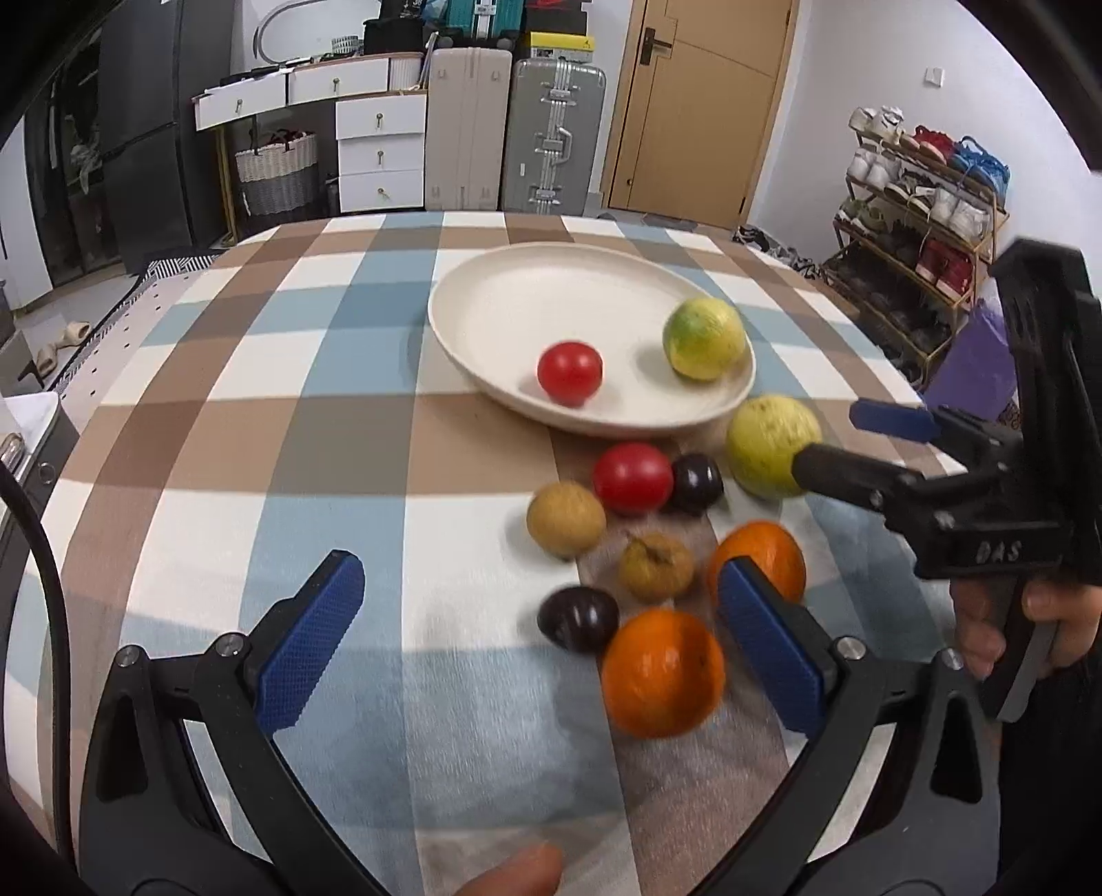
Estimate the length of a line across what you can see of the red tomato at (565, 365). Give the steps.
Actual size ~ 3.6 cm
Edges: (548, 348), (592, 393)
Size in the image = sqrt((592 - 548)**2 + (393 - 348)**2) = 63 px
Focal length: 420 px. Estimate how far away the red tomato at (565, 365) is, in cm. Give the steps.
Depth = focal length * actual size / size in the image = 420 * 3.6 / 63 = 24.0 cm
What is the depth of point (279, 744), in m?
0.106
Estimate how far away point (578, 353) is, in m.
0.235
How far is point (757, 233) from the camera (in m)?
2.102
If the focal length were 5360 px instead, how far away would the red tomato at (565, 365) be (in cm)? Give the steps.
Depth = focal length * actual size / size in the image = 5360 * 3.6 / 63 = 306.3 cm
